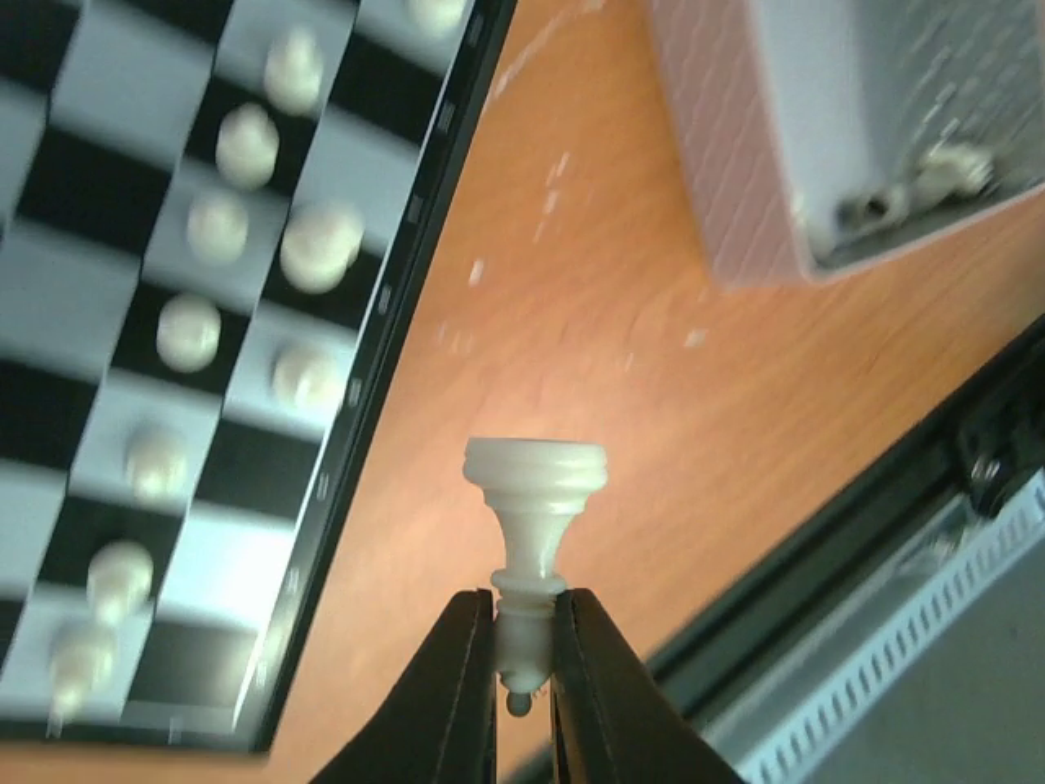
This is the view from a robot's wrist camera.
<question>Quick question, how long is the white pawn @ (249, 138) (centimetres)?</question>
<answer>2.5</answer>
